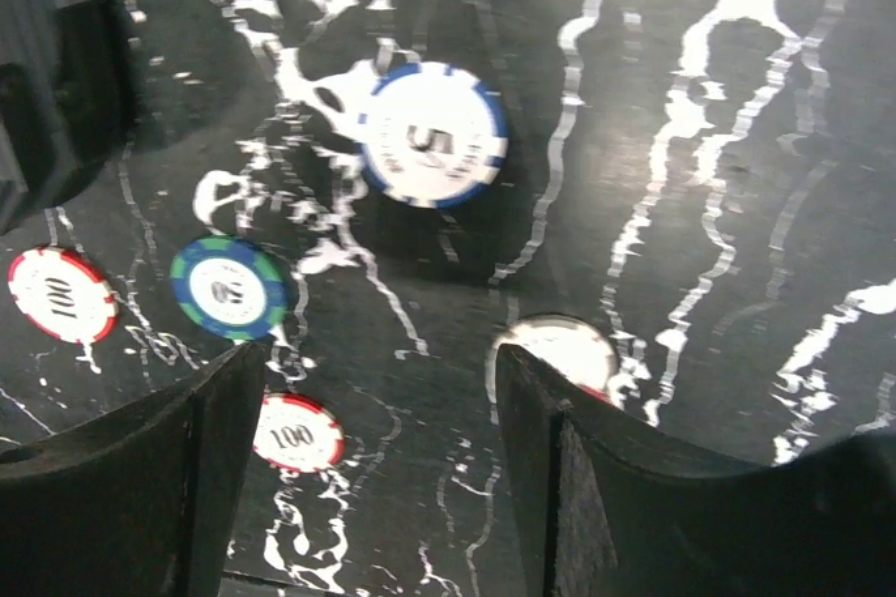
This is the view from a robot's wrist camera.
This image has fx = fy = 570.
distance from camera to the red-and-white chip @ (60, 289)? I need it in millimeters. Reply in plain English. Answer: Looking through the camera, the red-and-white chip @ (60, 289) is about 204 millimeters away.
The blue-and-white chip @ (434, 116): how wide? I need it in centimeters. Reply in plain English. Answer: Side to side, the width of the blue-and-white chip @ (434, 116) is about 4 centimeters.
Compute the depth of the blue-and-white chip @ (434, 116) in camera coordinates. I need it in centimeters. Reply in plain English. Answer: The estimated depth of the blue-and-white chip @ (434, 116) from the camera is 15 centimeters.
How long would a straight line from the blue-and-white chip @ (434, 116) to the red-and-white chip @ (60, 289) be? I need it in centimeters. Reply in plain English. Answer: Straight-line distance, the blue-and-white chip @ (434, 116) to the red-and-white chip @ (60, 289): 15 centimeters.
